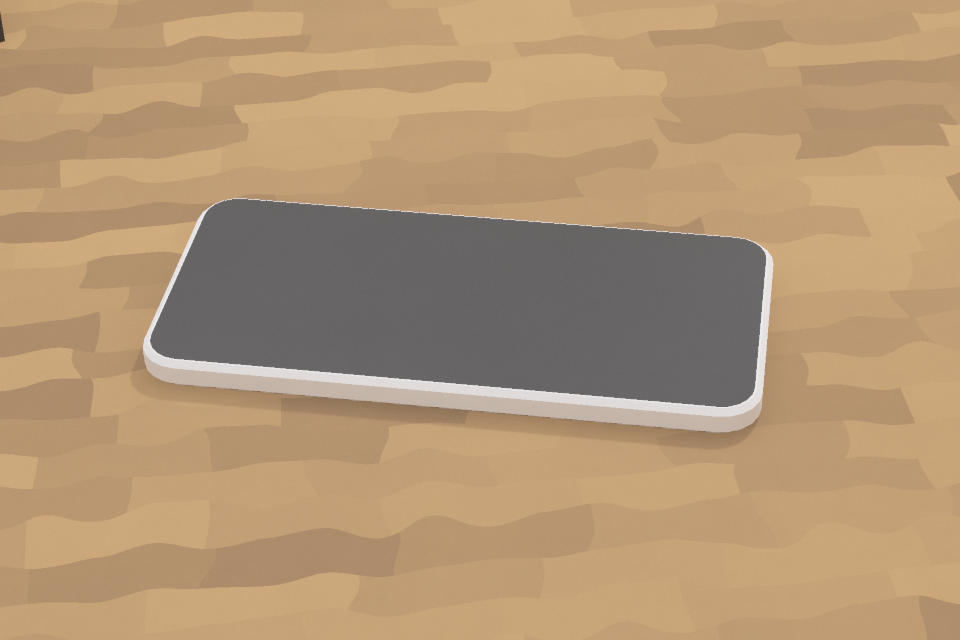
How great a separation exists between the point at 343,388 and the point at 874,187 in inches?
6.98

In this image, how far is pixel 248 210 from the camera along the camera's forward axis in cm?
61.7

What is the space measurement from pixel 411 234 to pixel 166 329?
7.6cm

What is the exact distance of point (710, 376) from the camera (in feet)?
1.824

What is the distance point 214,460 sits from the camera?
0.545 meters

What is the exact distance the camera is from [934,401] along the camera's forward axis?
0.560 meters

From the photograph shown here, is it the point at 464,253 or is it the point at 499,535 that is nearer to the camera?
the point at 499,535

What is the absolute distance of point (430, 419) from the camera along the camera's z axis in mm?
557

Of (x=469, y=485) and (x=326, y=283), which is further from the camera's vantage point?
(x=326, y=283)

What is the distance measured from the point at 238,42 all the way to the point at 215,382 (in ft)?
0.585

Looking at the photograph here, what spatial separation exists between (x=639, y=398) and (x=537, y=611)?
72 millimetres

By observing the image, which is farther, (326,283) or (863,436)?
(326,283)

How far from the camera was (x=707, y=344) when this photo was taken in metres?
0.566

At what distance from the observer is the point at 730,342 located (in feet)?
1.860

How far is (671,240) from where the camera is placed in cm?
60.3

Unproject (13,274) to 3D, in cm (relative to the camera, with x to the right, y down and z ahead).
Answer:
(-12.9, -1.3, 60.8)

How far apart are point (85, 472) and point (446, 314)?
103 mm

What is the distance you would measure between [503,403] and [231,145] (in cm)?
15.1

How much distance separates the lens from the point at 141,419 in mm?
558

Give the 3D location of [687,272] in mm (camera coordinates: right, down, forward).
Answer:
(56, -13, 591)

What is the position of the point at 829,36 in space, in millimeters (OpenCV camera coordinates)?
(112, -91, 707)
